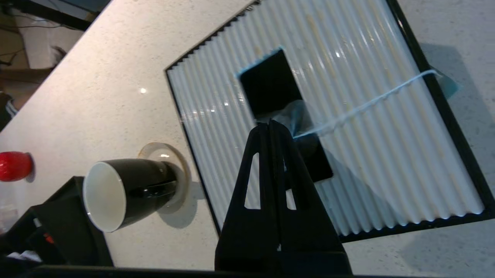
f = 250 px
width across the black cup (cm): 8.3
